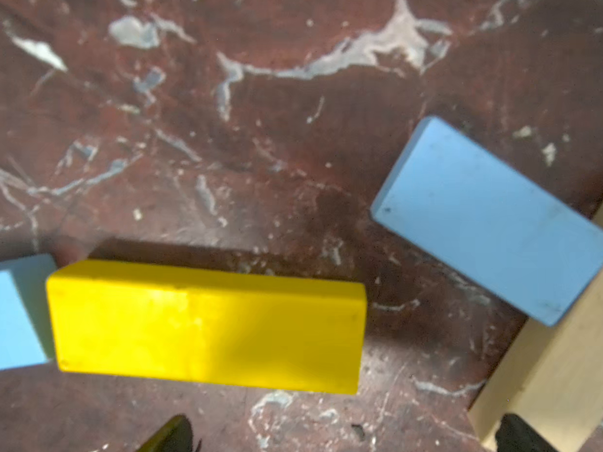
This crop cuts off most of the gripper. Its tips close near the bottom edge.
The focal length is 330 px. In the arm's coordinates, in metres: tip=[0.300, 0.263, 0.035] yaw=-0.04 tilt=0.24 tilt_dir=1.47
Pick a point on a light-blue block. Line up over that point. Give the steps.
Light-blue block: pixel (453, 200)
Where the gripper would land: (344, 379)
Offset right in the image ~ 0.029 m
Offset up in the image ~ 0.061 m
Image right, in the arm's axes = (cos(yaw), sin(yaw)) = (cos(-0.04), sin(-0.04)) = (0.999, -0.040)
Image up, in the arm's axes = (-sin(yaw), cos(yaw)) = (0.040, 0.999)
Move = offset right * image right + offset up * image up = 0.029 * (0.999, -0.040) + 0.061 * (0.040, 0.999) = (0.031, 0.060) m
Target = tip + move = (0.300, 0.263) + (0.031, 0.060) = (0.331, 0.323) m
Length of the move = sqrt(0.031**2 + 0.060**2) = 0.068 m
Lined up already (within 0.02 m)? 0.068 >= 0.02, so no
